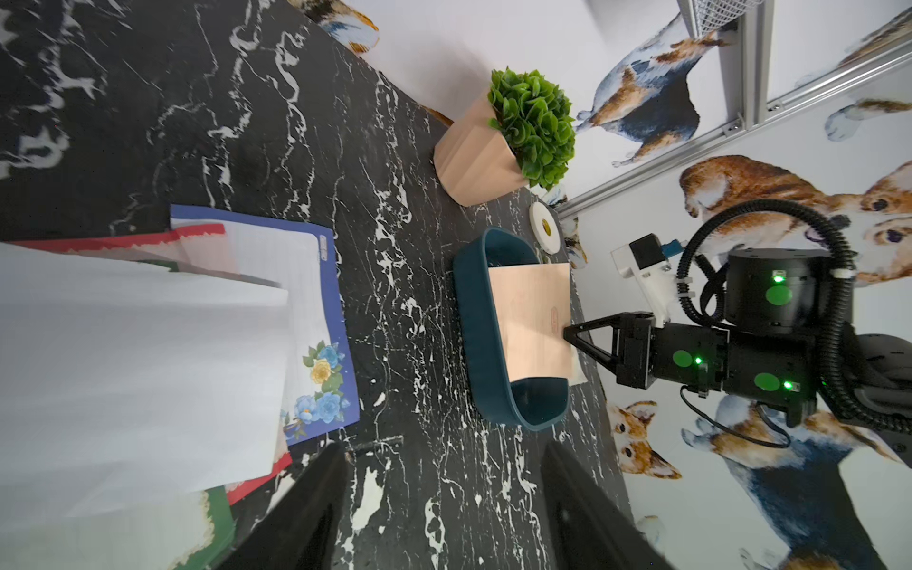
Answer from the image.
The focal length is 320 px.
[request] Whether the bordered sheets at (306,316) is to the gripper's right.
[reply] No.
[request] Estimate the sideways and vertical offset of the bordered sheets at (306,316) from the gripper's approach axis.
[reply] 4.5 inches left, then 2.2 inches down.
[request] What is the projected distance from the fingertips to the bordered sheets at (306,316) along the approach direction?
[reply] About 6.2 inches.
